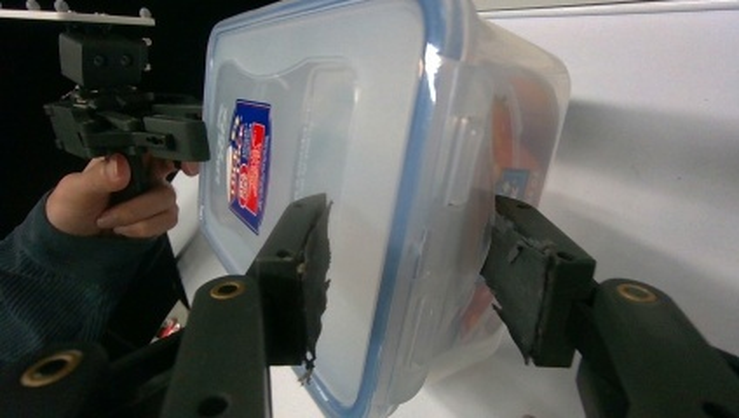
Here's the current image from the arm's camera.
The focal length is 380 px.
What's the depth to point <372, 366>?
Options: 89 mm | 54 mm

89 mm

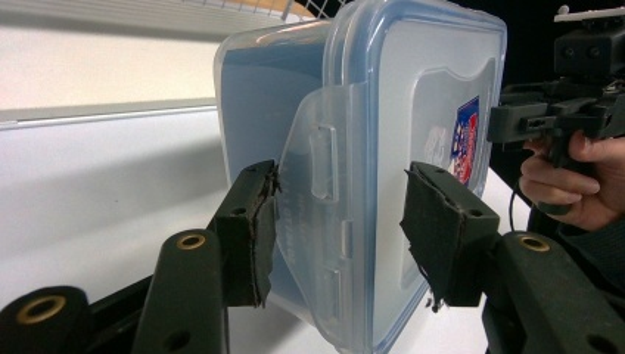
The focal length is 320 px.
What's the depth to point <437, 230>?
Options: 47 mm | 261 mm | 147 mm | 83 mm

83 mm

